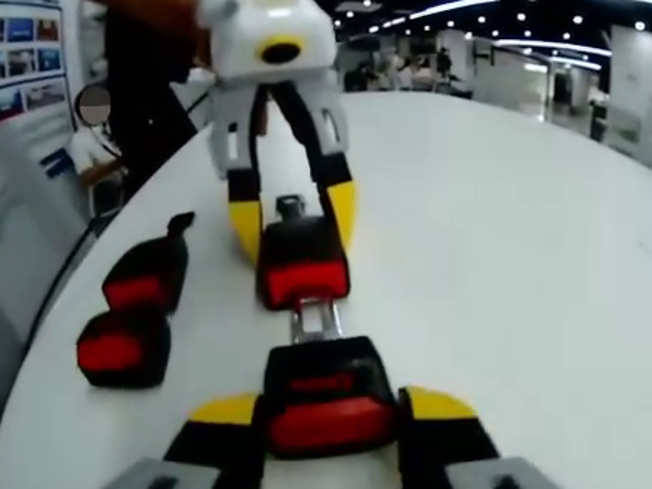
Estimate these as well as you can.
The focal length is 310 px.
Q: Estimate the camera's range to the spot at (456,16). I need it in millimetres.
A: Close to 4247 millimetres.
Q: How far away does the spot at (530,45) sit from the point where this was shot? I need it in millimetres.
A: The spot at (530,45) sits about 3814 millimetres away.
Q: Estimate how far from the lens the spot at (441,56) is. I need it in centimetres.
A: About 434.0 centimetres from the camera.
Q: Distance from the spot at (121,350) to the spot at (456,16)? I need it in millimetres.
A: About 6576 millimetres, straight-line.
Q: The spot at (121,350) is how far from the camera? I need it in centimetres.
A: Looks like 11.9 centimetres.
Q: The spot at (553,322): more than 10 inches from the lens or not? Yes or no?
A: no
